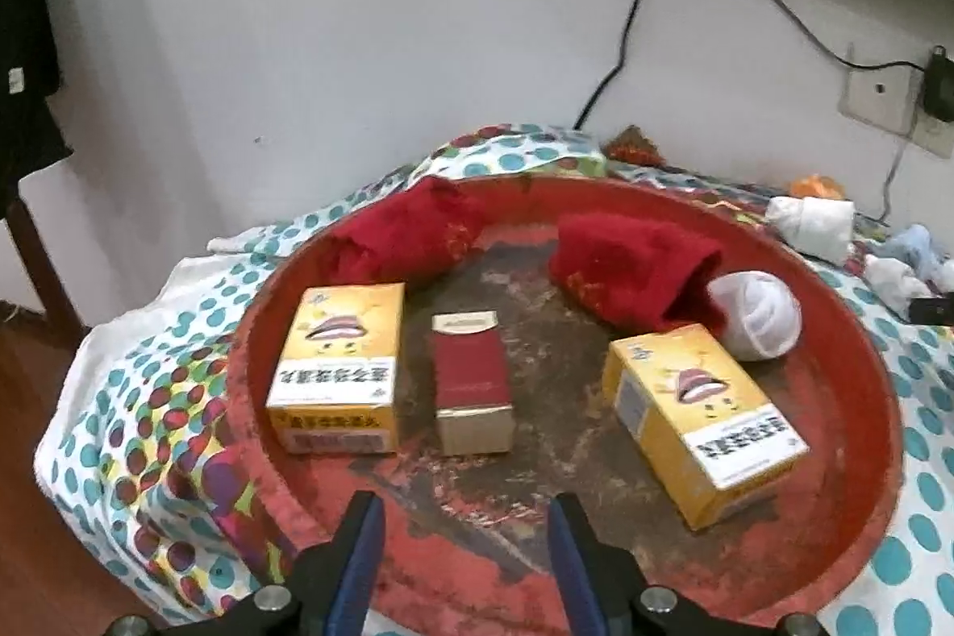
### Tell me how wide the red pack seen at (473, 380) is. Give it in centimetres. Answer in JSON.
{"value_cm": 2.8}

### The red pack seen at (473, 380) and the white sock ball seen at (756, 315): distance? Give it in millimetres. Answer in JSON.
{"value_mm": 146}

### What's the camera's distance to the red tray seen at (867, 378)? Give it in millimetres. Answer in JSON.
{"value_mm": 191}

